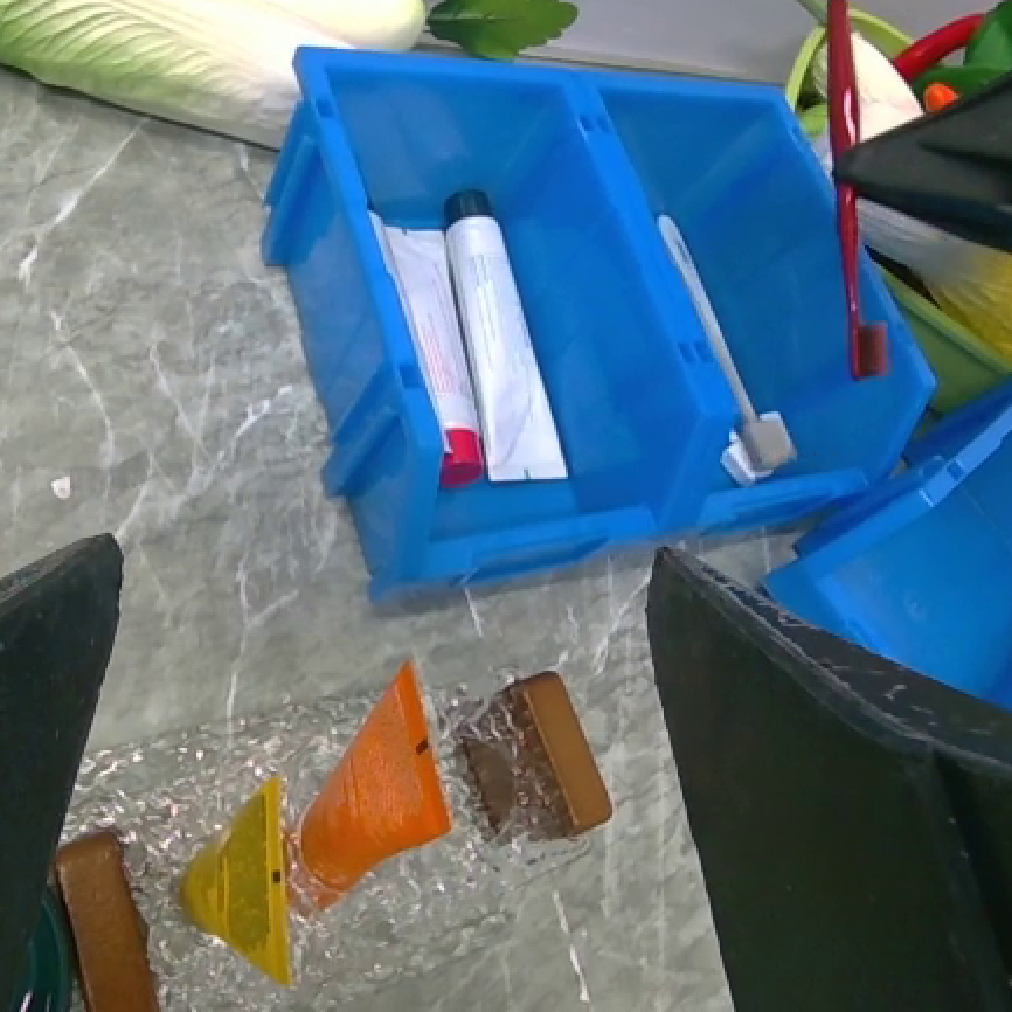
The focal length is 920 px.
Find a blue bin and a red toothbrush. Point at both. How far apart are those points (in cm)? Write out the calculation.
Blue bin: pixel (398, 134), depth ≈ 46.7 cm
Red toothbrush: pixel (865, 335), depth ≈ 40.9 cm
Offset across the image ≈ 23.8 cm
Depth offset = 46.7 − 40.9 = 5.8 cm
Distance = √(offset across the image² + depth offset²) = √(23.8² + 5.8²) = 24.5 cm
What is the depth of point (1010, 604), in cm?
58.5
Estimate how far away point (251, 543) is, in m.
0.42
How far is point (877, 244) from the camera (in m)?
0.54
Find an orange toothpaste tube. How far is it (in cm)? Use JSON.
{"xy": [382, 807], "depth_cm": 26.0}
